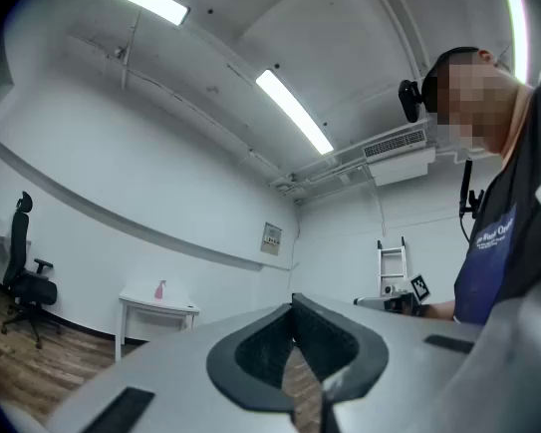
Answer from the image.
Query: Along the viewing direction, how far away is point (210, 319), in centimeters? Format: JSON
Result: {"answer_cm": 193.1}
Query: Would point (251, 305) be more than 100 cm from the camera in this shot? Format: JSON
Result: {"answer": true}
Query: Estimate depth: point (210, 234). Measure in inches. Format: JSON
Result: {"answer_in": 83.2}
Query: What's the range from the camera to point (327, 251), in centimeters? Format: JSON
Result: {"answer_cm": 265.0}
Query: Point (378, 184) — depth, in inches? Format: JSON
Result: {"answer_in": 85.8}
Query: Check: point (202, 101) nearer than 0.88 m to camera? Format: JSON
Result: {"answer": false}
